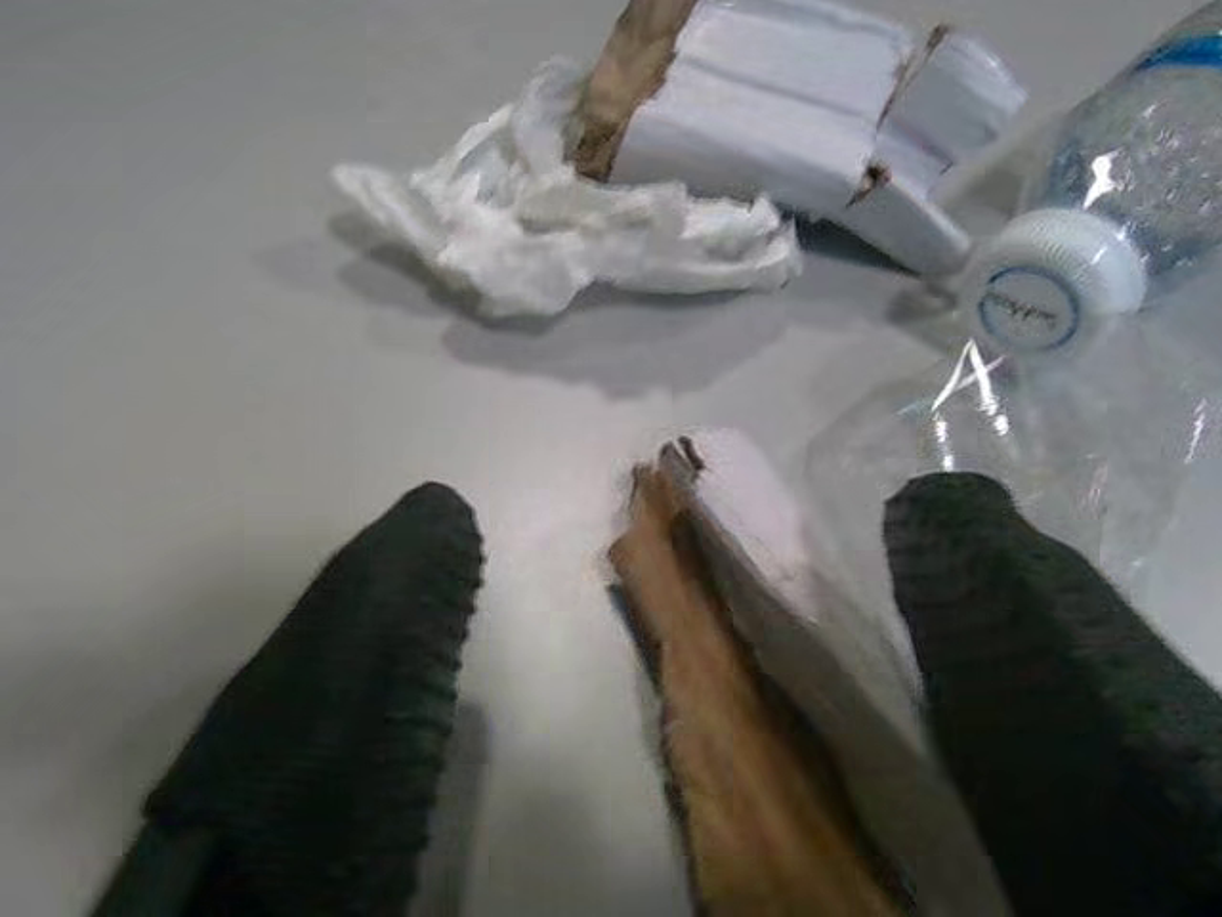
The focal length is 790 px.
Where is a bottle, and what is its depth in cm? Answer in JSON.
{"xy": [1121, 199], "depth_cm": 15.9}
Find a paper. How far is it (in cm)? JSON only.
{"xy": [503, 218], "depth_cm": 16.5}
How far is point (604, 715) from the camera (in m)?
0.115
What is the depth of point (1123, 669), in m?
0.061
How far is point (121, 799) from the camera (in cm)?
10.5
